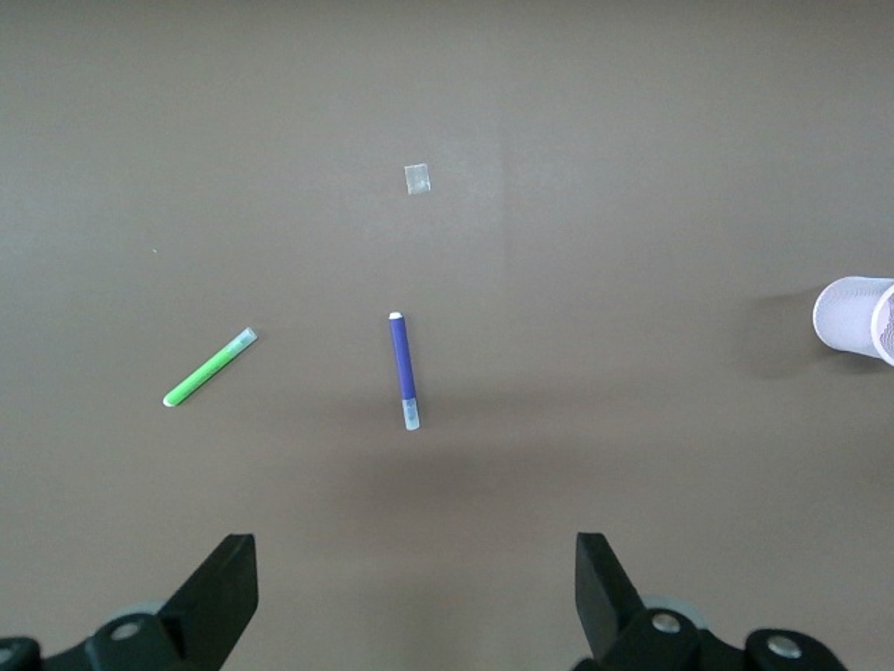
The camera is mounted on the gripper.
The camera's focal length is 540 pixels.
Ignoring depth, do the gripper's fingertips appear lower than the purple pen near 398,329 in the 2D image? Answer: yes
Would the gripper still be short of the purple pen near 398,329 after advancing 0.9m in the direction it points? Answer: no
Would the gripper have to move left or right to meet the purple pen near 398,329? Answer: left
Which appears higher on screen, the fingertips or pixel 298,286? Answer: pixel 298,286
